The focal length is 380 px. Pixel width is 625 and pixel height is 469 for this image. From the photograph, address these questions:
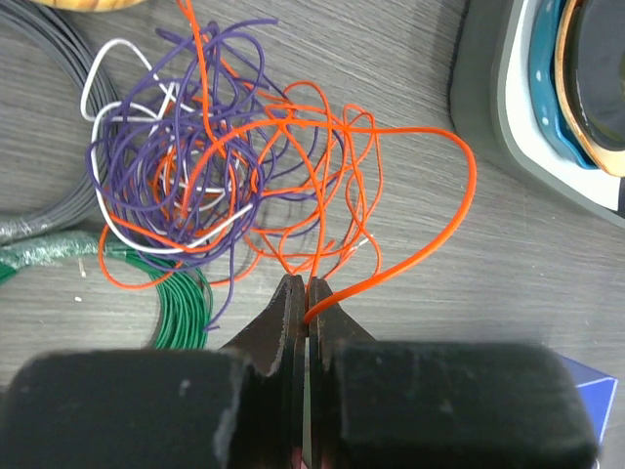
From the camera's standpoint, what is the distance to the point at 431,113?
0.304 meters

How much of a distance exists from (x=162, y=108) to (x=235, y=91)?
4.3 cm

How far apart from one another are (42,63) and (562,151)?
37.5 centimetres

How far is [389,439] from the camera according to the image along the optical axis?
0.029 meters

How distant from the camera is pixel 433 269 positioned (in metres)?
0.338

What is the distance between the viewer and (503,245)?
0.380 metres

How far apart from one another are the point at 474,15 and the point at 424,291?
221mm

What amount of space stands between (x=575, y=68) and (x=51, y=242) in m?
0.358

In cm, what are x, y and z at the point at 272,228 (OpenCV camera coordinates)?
(-2.7, -0.6, 25.7)

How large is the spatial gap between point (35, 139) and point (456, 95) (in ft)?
0.901

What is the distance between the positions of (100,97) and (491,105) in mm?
236

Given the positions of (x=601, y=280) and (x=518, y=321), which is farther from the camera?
(x=601, y=280)

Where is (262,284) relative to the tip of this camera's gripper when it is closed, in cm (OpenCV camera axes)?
(-3.1, 1.4, 11.1)

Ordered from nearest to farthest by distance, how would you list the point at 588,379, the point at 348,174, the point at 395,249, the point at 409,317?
the point at 348,174, the point at 395,249, the point at 409,317, the point at 588,379

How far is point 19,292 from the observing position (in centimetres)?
19.4

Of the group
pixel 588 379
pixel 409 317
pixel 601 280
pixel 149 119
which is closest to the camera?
pixel 149 119

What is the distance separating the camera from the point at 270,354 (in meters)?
0.074

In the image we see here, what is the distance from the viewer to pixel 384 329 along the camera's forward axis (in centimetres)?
32.3

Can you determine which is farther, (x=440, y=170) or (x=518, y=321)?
(x=518, y=321)

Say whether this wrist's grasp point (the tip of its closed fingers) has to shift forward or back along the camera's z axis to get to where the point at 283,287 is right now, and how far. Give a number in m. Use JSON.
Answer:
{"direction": "back", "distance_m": 0.026}

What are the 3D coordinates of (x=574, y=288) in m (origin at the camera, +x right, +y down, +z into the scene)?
(0.320, 0.064, 0.465)

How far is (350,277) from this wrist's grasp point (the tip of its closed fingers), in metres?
0.150

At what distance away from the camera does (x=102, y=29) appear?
191mm

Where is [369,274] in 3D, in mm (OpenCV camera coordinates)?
(44, 30, 304)

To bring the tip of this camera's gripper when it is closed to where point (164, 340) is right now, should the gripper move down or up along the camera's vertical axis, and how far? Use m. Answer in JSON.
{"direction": "down", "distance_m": 0.044}

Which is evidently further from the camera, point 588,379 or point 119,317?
point 588,379

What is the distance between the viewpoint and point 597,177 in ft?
1.199
